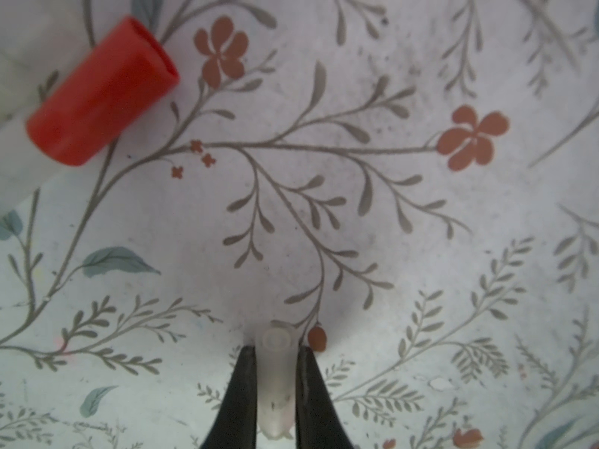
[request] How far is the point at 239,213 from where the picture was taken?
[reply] Roughly 3.2in.
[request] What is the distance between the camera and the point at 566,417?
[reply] Roughly 4.5in.
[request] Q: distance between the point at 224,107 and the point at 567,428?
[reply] Roughly 7.0in.
